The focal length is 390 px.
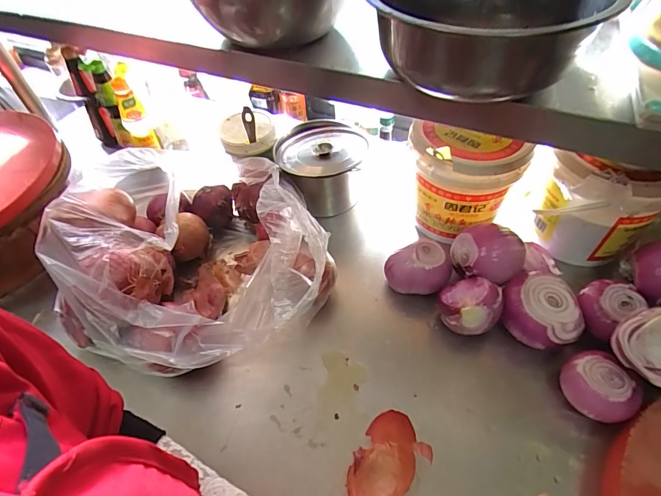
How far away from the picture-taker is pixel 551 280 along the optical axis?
0.565 m

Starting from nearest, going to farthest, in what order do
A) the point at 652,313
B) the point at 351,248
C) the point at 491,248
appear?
the point at 652,313, the point at 491,248, the point at 351,248

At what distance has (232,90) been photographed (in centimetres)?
57.0

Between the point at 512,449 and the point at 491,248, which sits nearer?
the point at 512,449

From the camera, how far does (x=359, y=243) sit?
0.757 meters

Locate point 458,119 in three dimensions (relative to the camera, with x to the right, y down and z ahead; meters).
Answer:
(0.160, -0.161, 0.491)

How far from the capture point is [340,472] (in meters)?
0.475

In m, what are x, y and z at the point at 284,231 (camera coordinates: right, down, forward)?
(-0.064, -0.023, 0.551)

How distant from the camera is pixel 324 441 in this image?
49.8cm

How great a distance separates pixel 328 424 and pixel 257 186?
1.246 feet

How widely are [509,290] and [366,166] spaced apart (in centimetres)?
33.1

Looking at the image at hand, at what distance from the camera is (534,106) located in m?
0.466

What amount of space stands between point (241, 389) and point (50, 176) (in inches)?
20.29

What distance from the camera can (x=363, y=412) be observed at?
0.517 m

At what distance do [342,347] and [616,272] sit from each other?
0.472 metres

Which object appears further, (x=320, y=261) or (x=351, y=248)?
(x=351, y=248)

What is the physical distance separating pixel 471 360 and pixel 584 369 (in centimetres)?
13.8

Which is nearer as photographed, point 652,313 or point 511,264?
point 652,313

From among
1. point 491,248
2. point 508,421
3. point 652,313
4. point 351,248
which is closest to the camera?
point 652,313

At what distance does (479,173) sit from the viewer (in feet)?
1.903

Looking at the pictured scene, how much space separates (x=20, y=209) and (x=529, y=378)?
0.827 m

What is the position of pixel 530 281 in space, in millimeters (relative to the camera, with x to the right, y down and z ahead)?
(284, 48, 559)

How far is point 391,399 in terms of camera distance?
529 millimetres
